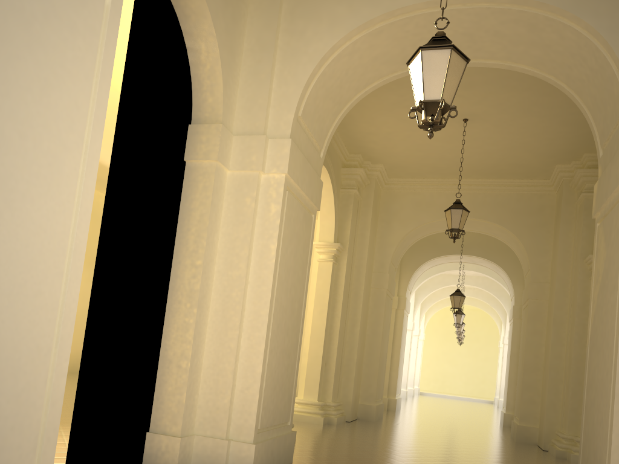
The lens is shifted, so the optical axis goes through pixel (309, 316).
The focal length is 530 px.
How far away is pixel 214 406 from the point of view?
607cm

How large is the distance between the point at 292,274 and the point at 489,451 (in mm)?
6507

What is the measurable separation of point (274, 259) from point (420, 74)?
2680 millimetres

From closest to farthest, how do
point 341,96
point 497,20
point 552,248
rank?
point 497,20 < point 341,96 < point 552,248

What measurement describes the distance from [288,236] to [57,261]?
3806 mm

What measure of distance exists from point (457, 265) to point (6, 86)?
2240 cm

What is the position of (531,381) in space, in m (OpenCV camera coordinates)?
(5.48, 1.61, 13.10)

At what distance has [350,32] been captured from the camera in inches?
245

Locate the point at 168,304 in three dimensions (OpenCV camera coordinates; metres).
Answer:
(-1.61, -0.14, 6.05)

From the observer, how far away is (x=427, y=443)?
10966 mm

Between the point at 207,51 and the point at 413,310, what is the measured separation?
22654 mm

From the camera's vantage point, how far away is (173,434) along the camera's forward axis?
584cm

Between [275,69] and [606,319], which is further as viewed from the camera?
[275,69]

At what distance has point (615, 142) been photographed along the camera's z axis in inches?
230

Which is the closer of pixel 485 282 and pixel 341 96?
pixel 341 96

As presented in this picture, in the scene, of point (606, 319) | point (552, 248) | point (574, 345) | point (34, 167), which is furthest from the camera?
point (552, 248)

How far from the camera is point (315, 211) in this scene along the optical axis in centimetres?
754

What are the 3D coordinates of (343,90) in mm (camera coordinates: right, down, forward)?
(451, -3039, 7111)

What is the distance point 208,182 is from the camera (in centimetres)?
607

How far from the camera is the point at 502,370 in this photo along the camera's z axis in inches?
1166

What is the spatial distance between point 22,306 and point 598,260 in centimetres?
600

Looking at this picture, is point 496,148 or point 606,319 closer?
point 606,319

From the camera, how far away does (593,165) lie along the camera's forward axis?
11.6m
